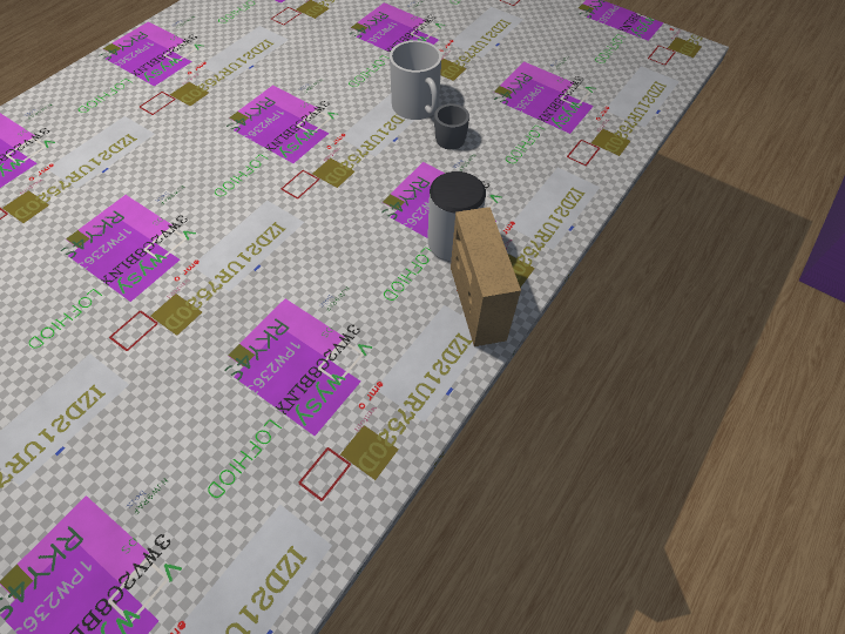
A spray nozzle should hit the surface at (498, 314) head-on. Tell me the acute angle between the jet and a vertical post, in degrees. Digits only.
90
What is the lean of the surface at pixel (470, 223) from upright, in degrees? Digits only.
90
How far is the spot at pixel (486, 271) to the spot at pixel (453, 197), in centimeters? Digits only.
13
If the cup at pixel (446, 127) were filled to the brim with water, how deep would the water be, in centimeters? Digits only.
5
